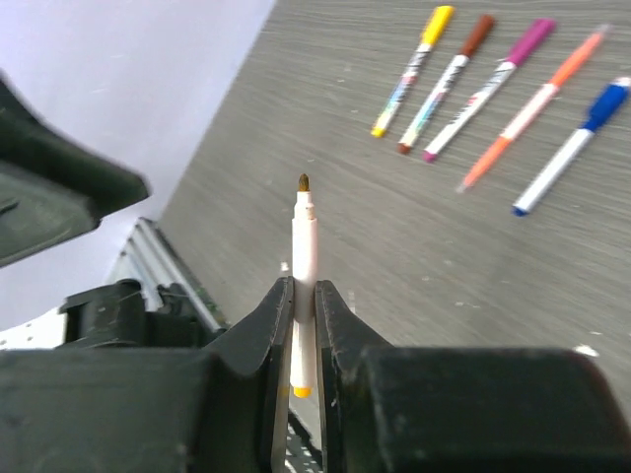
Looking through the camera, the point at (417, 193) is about 34.5 cm away.
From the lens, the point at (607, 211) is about 24.9 cm away.
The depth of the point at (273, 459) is 7.4 cm.
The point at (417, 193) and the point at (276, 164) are 20.9 cm apart.
